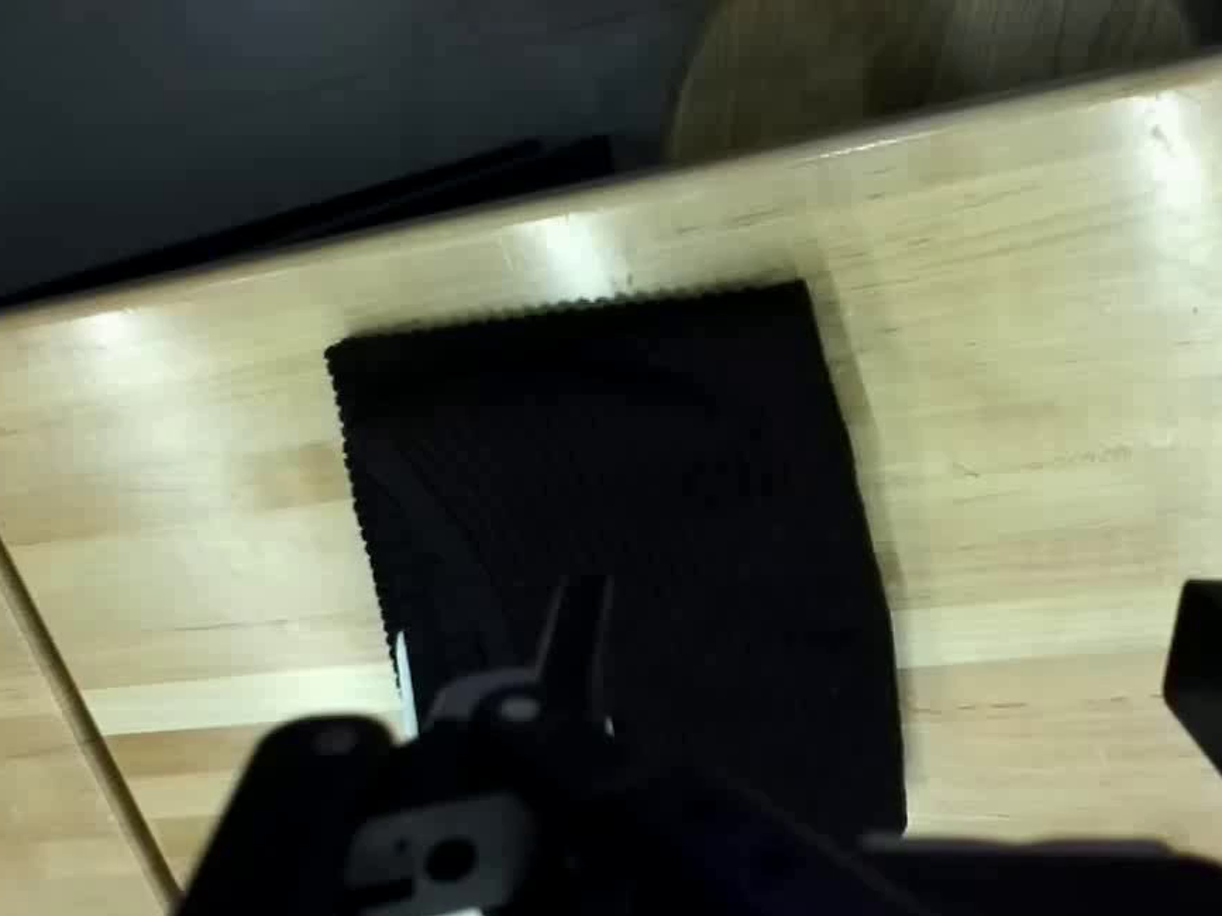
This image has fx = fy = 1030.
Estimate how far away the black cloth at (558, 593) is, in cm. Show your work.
True span: about 19.3 cm
Opposite edges: (383, 617), (871, 551)
Span in the image = sqrt((871 - 383)^2 + (617 - 551)^2) = 492 px
Depth = focal length * true span / span in the image = 1030 * 19.3 / 492 = 40.4 cm
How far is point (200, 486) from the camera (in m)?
0.44
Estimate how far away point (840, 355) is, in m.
0.37
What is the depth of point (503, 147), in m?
1.17
